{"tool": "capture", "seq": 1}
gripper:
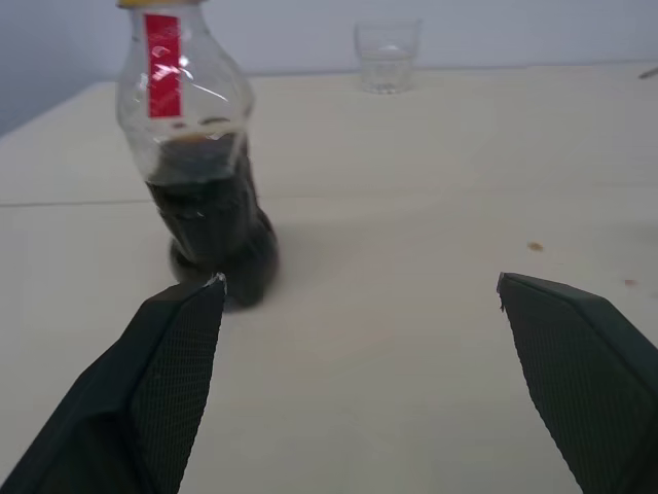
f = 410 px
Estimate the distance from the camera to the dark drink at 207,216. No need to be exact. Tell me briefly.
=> The dark drink at 207,216 sits 19 cm from the camera.
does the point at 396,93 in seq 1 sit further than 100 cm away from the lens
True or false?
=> False
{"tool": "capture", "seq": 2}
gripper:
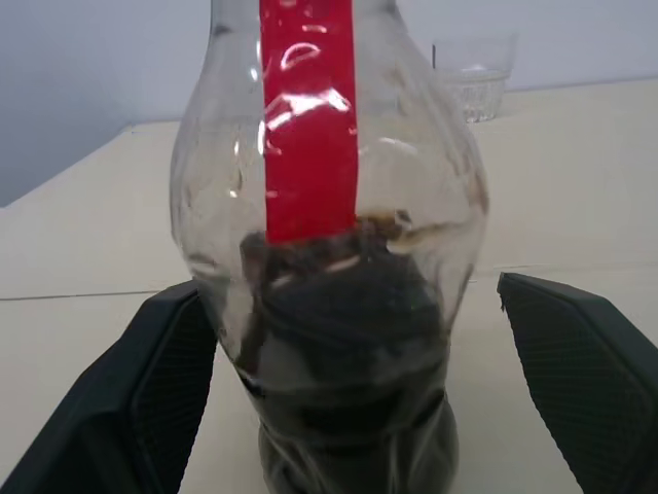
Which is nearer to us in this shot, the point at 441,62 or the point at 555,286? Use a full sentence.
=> Of the point at 441,62 and the point at 555,286, the shallower in depth is the point at 555,286.
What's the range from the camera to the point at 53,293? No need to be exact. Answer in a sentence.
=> The distance from the camera to the point at 53,293 comes out to 23 cm.
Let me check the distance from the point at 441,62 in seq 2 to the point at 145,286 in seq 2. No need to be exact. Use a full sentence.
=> Taking depth into account, the point at 441,62 in seq 2 and the point at 145,286 in seq 2 are 34 cm apart.
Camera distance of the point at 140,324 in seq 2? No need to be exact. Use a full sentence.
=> Measured from the camera, the point at 140,324 in seq 2 is 7 cm away.
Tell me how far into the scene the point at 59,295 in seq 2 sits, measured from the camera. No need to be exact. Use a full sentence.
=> Looking through the camera, the point at 59,295 in seq 2 is about 23 cm away.
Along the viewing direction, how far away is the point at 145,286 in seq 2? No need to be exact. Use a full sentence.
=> The depth at the point at 145,286 in seq 2 is 23 cm.
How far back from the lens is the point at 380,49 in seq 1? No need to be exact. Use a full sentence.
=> Measured from the camera, the point at 380,49 in seq 1 is 50 cm away.
